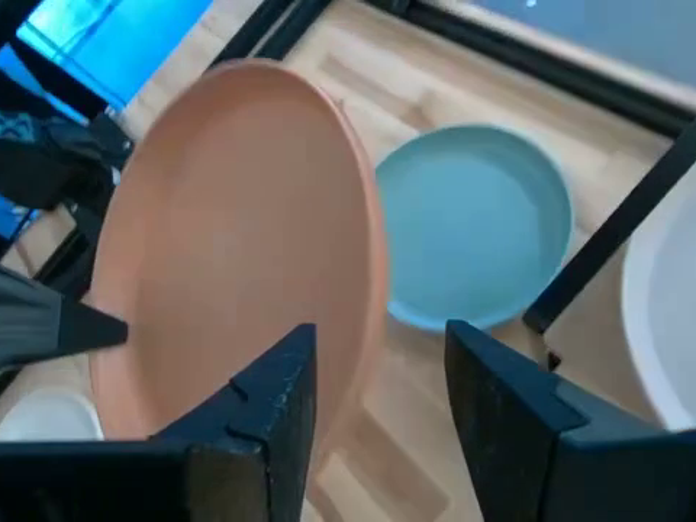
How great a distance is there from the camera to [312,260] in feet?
0.609

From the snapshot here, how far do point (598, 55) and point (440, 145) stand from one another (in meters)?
0.150

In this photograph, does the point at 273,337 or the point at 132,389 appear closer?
the point at 273,337

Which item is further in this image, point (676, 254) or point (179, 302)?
point (179, 302)

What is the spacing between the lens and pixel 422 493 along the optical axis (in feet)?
1.175

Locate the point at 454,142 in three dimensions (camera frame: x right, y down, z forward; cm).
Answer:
(9.7, -10.8, 43.1)

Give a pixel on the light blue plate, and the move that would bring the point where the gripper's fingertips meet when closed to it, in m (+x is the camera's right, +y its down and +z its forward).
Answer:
[474, 218], offset (0.102, -0.056, 0.300)

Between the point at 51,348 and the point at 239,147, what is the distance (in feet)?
0.436

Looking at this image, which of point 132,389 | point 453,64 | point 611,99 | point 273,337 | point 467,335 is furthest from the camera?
point 453,64

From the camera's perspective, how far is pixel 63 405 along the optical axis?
52.0 cm

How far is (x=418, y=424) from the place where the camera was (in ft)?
1.232

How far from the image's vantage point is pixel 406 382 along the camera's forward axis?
38.9 cm

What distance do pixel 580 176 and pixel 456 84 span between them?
152 mm

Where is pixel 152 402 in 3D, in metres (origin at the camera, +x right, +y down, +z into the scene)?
(-0.101, 0.073, 0.239)

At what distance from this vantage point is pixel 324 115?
0.598ft

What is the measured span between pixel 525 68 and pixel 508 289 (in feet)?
0.683

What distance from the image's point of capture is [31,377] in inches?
22.08

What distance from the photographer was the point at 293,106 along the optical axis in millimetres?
200
